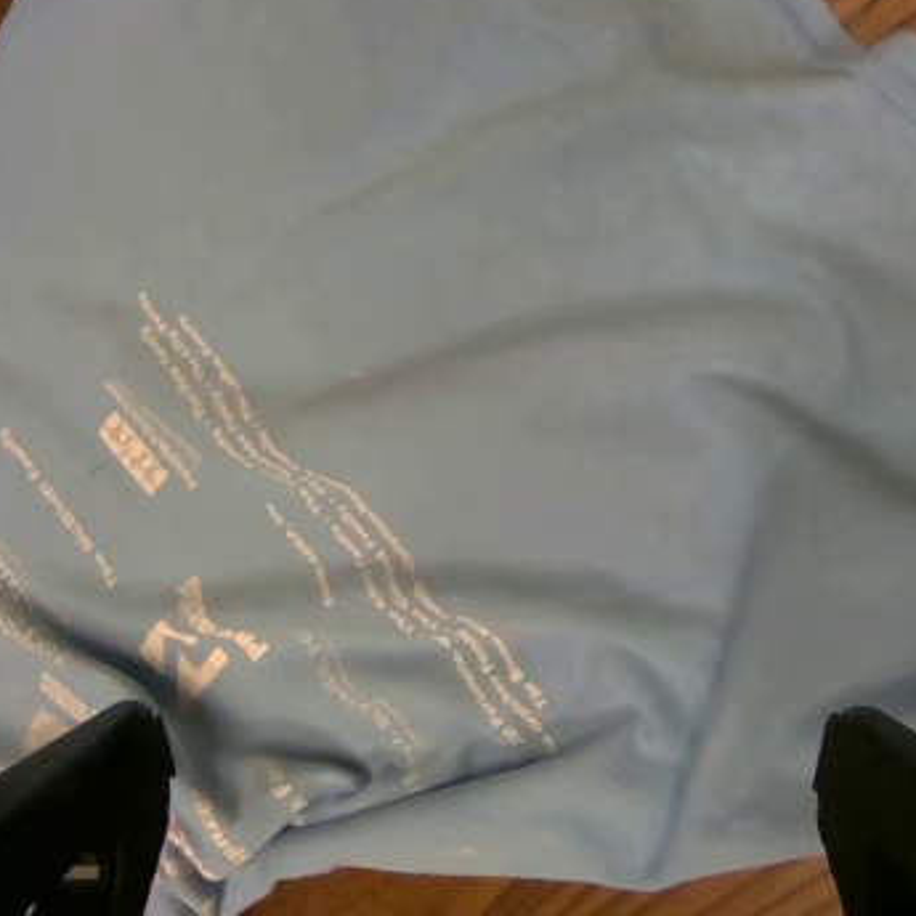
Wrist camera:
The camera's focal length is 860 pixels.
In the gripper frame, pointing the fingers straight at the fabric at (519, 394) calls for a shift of 0.8 cm right and 4.0 cm down.
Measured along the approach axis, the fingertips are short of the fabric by 20.4 cm.
